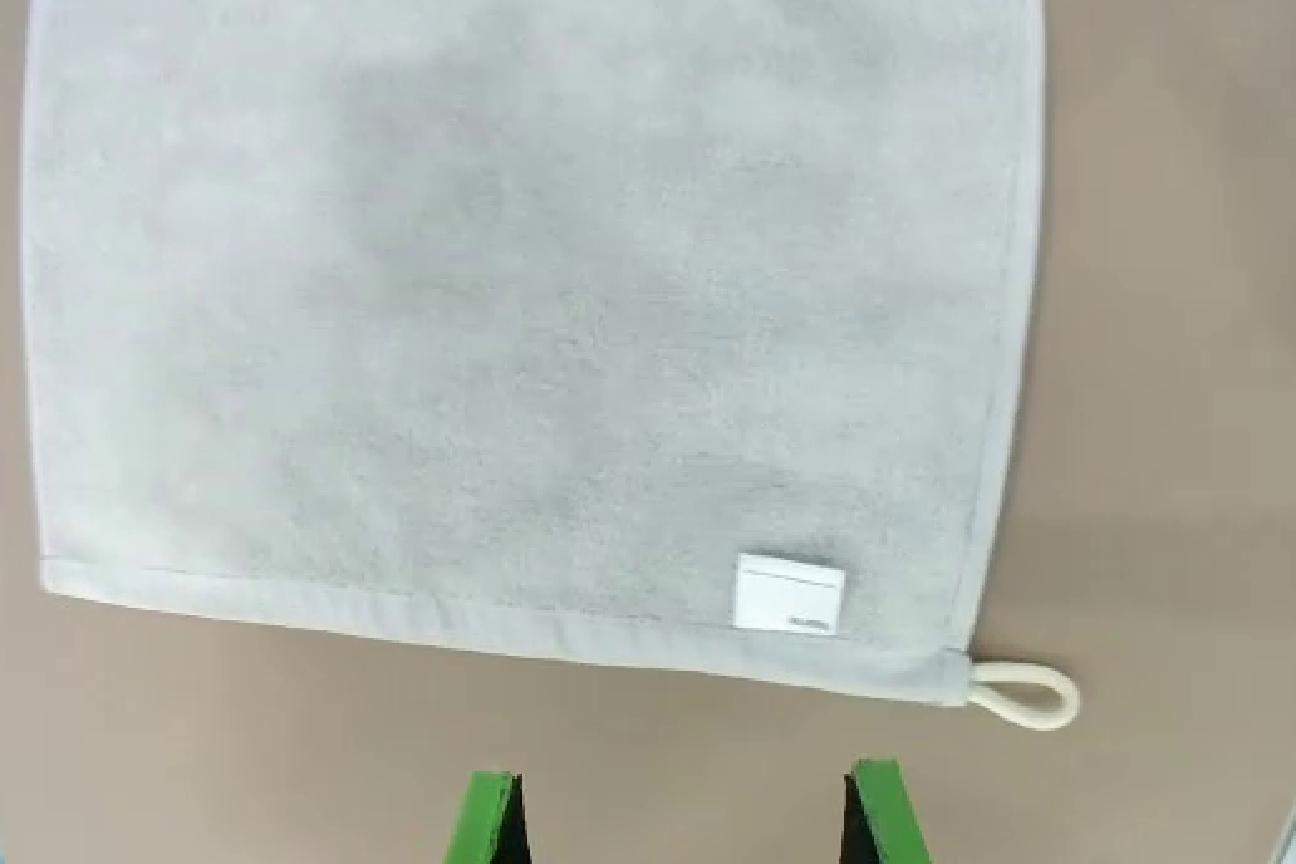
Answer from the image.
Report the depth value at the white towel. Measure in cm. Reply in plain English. About 25.6 centimetres from the camera.
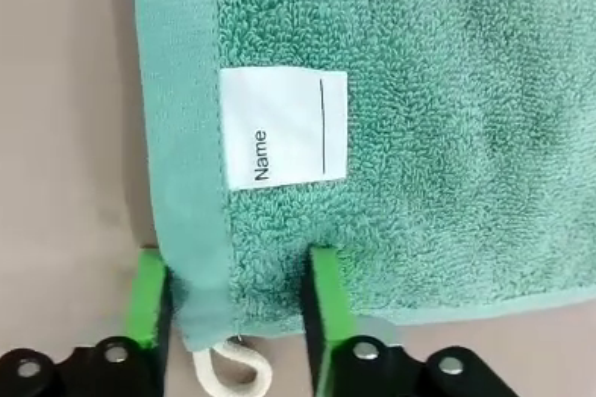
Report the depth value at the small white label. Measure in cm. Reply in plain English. About 13.7 centimetres from the camera.
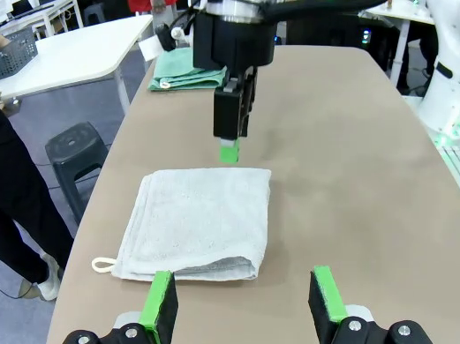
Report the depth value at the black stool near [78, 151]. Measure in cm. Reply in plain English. About 130.1 centimetres from the camera.
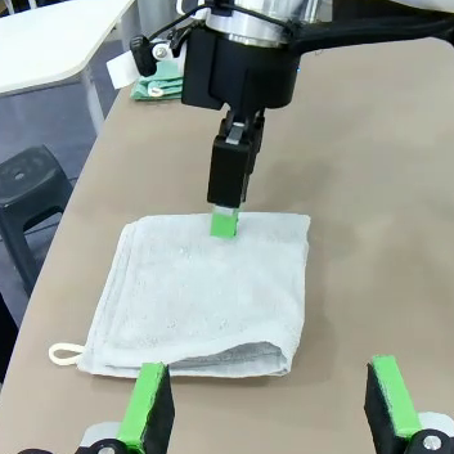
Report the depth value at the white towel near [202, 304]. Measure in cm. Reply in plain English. About 41.7 centimetres from the camera.
